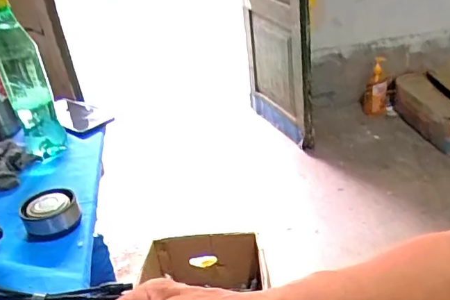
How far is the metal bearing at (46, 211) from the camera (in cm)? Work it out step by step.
Edges: (22, 223), (78, 203)
Physical span ≈ 7.5 cm
Span in pixels = √((78 − 22)² + (223 − 203)²) = 59 px
Focal length ≈ 470 px
Depth = focal length × physical span ÷ span in pixels = 470 × 7.5 ÷ 59 = 59.7 cm
